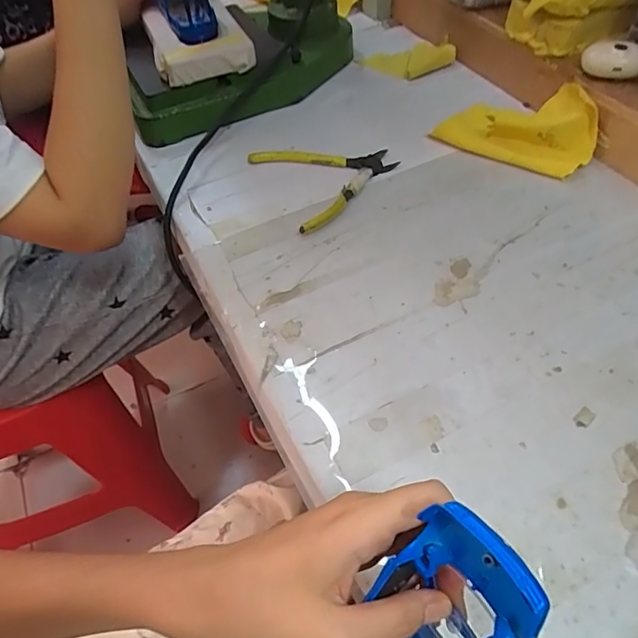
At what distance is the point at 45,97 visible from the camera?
692mm

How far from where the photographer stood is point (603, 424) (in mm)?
347

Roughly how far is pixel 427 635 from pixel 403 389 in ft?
0.562

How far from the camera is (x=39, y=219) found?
41.8cm

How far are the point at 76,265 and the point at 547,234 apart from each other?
1.708 feet

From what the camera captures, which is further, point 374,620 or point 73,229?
point 73,229

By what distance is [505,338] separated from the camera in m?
0.396

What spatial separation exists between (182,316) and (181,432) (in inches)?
22.25

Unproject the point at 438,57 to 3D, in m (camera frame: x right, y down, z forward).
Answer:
(0.159, -0.348, 0.673)

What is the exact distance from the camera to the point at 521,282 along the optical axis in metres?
0.433

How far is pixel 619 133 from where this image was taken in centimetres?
50.7

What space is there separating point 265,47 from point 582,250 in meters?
0.448

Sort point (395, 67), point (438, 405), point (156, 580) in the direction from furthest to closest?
point (395, 67) > point (438, 405) > point (156, 580)

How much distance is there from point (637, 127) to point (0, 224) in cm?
58.6

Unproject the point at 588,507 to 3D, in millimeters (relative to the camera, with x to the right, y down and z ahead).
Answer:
(167, 117, 313)

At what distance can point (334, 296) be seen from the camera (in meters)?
0.424

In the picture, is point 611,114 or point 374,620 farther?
point 611,114

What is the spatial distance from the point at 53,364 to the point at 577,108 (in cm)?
65.9

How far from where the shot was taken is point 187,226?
493mm

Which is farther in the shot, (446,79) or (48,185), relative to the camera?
(446,79)

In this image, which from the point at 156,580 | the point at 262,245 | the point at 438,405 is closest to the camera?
the point at 156,580

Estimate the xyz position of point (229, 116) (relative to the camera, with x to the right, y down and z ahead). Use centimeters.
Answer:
(-10.6, -23.9, 59.5)

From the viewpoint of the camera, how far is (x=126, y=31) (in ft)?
2.124
